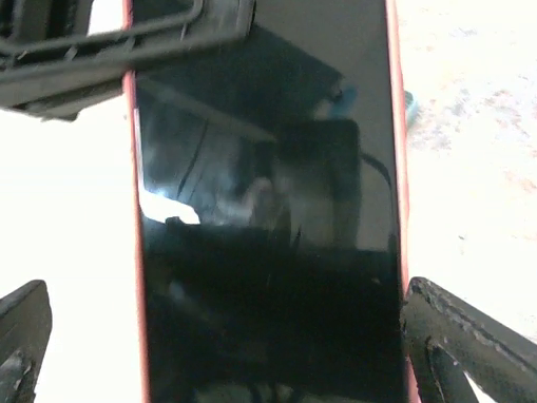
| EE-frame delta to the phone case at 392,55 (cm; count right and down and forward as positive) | [+4, -5, +3] |
